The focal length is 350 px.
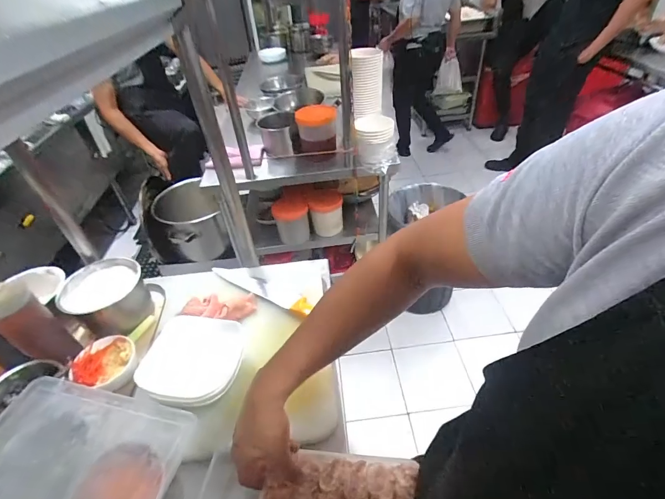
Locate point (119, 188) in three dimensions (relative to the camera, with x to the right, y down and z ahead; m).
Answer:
(-1.330, -0.383, 2.160)

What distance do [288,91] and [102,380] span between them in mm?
1300

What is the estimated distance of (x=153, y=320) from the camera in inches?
28.72

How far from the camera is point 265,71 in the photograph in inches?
87.85

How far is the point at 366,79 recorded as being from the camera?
1.175 metres

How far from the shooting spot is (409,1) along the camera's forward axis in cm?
181.8

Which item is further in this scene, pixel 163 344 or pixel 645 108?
pixel 163 344

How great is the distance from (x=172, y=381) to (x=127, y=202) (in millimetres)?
2082

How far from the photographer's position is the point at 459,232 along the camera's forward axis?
0.365 m

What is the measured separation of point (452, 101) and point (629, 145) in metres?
2.636

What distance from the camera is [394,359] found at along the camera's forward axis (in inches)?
59.74

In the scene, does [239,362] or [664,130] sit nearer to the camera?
[664,130]

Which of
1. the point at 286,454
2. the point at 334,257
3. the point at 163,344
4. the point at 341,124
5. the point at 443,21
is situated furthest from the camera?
the point at 443,21

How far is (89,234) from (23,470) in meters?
2.216

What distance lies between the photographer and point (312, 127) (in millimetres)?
1147

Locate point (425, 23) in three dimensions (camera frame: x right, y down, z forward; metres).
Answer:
(0.513, -1.251, 1.908)

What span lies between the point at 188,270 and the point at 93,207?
1.157m

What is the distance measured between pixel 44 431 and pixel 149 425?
0.143 meters

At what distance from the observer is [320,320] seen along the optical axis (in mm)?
411

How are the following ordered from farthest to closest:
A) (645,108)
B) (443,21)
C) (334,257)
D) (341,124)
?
(443,21) > (334,257) > (341,124) > (645,108)

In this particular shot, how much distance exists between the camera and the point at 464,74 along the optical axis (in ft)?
7.479

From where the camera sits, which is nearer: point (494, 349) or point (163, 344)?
point (163, 344)

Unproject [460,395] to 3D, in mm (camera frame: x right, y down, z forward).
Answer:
(526, 596, 1415)
